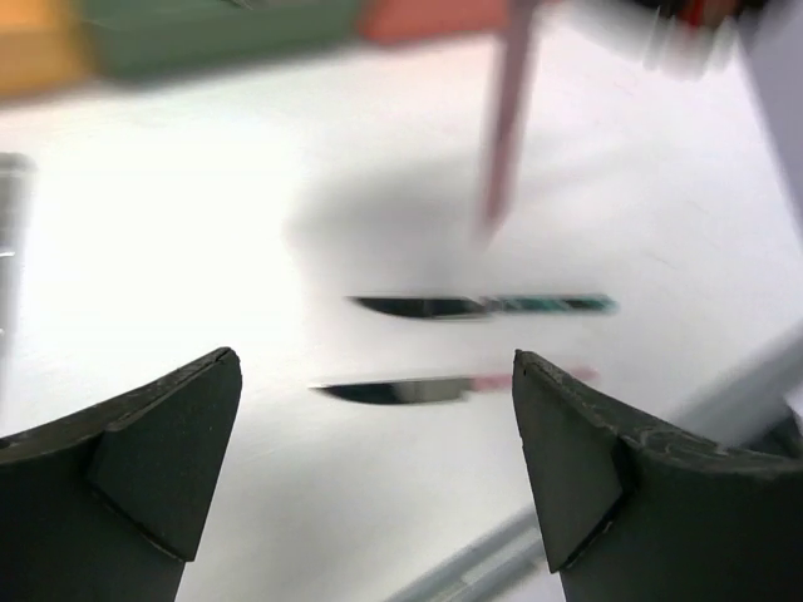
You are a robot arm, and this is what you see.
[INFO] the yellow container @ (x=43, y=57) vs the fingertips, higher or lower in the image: Higher.
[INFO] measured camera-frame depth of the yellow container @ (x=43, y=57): 0.263 m.
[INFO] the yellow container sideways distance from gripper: Left: 0.184 m.
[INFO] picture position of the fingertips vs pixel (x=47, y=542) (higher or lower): Higher.
